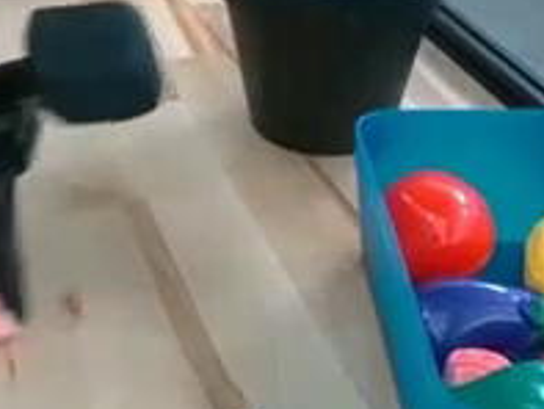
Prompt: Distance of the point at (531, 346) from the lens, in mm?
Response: Roughly 334 millimetres.

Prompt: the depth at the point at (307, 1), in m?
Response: Roughly 0.424 metres.

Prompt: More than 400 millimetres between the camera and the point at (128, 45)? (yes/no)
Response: No.

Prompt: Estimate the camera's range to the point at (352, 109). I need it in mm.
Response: Roughly 467 millimetres.

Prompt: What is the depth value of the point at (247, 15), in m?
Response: Roughly 0.453 metres.

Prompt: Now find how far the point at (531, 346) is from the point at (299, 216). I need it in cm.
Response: Roughly 14.5 centimetres.

